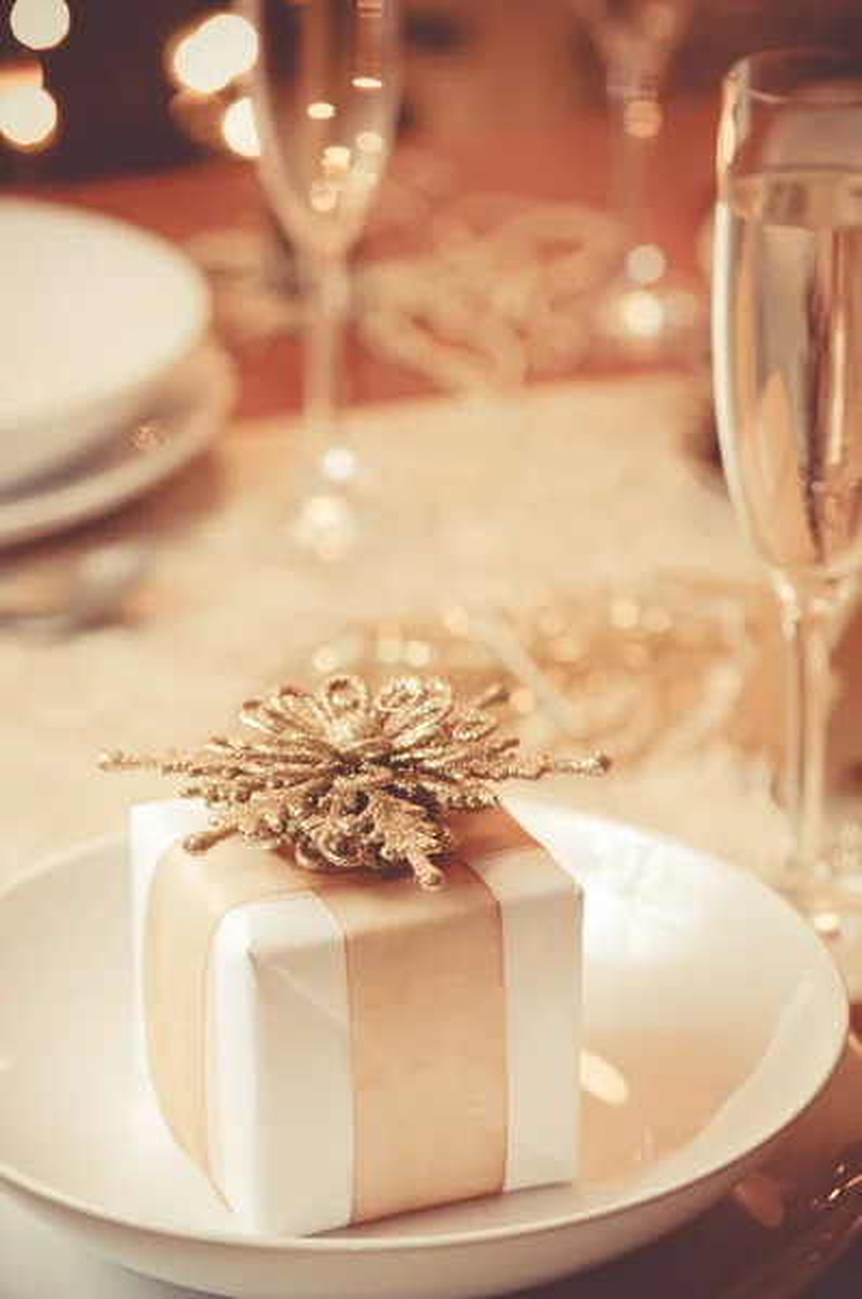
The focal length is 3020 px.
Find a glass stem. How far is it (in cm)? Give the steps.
Location: (806, 735)
Opposite edges: (804, 882), (806, 609)
Size in pixels = sqrt((806 - 804)^2 + (882 - 609)^2) = 273 px
Real size ≈ 8.4 cm
Depth = focal length * real size / size in pixels = 3020 * 8.4 / 273 = 92.9 cm
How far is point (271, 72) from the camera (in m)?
1.138
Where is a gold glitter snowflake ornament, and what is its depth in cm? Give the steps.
Location: (356, 771)
Opposite edges: (105, 767), (607, 758)
Size in pixels = sqrt((607 - 105)^2 + (767 - 758)^2) = 502 px
Real size ≈ 12.6 cm
Depth = focal length * real size / size in pixels = 3020 * 12.6 / 502 = 75.8 cm
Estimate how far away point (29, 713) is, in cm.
103.9
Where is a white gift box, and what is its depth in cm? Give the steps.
Location: (328, 1016)
Opposite edges: (137, 990), (579, 1072)
Size in pixels = sqrt((579 - 137)^2 + (1072 - 990)^2) = 450 px
Real size ≈ 10.9 cm
Depth = focal length * real size / size in pixels = 3020 * 10.9 / 450 = 73.2 cm
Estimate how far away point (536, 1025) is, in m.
0.745
